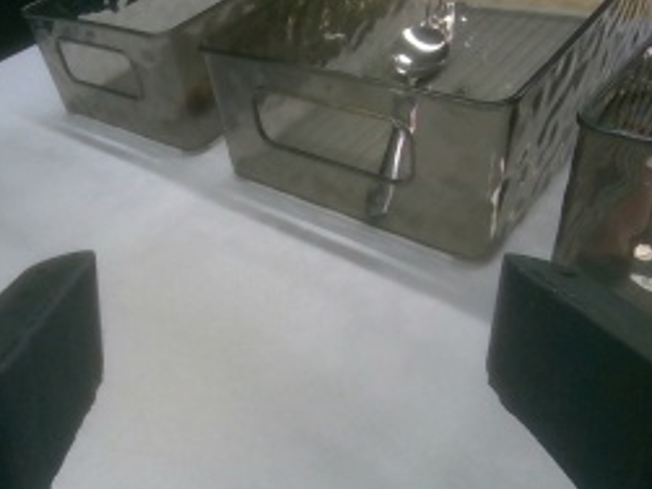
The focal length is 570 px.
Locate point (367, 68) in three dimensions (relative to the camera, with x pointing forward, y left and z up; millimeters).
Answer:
(392, -27, 119)

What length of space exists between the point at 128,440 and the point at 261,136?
0.512 feet

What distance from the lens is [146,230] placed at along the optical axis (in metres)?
0.289

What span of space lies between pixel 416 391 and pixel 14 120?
36.4cm

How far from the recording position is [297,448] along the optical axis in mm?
193

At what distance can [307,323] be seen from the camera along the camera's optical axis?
23.3cm

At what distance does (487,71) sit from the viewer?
370 millimetres

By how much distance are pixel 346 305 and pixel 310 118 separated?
0.296ft

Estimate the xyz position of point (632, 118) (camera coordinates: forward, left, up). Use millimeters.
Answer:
(232, -114, 48)

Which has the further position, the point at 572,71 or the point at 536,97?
the point at 572,71

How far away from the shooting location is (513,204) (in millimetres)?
245

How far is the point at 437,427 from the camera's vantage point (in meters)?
0.196

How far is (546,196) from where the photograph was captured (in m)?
0.278

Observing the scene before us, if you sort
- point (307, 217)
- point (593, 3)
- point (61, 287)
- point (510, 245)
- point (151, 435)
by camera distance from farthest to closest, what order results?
1. point (593, 3)
2. point (307, 217)
3. point (510, 245)
4. point (151, 435)
5. point (61, 287)

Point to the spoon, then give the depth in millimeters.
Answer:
(414, 58), 363 millimeters

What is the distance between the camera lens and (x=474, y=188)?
0.224m

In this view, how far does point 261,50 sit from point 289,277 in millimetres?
131

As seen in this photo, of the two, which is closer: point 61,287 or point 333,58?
point 61,287
